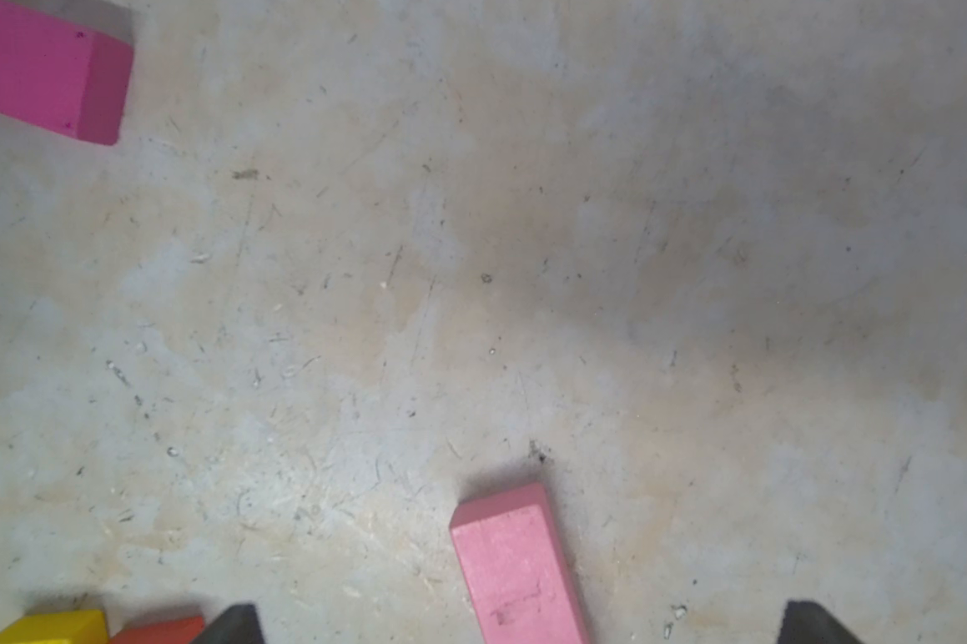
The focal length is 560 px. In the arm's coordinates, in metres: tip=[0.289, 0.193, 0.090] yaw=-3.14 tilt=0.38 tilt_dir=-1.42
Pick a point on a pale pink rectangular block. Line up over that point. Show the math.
Pale pink rectangular block: pixel (525, 570)
Where the gripper would land: (545, 442)
Offset right in the picture ~ -0.005 m
Offset up in the picture ~ -0.030 m
Picture right, in the arm's axes = (cos(yaw), sin(yaw)) = (cos(-3.14), sin(-3.14)) = (-1.000, -0.002)
Picture up, in the arm's axes = (-sin(yaw), cos(yaw)) = (0.002, -1.000)
Move = offset right * picture right + offset up * picture up = -0.005 * (-1.000, -0.002) + (-0.030) * (0.002, -1.000) = (0.005, 0.030) m
Target = tip + move = (0.289, 0.193) + (0.005, 0.030) = (0.294, 0.223) m
Length of the move = sqrt(0.005**2 + 0.030**2) = 0.030 m
Lined up already (within 0.02 m)? 0.030 >= 0.02, so no
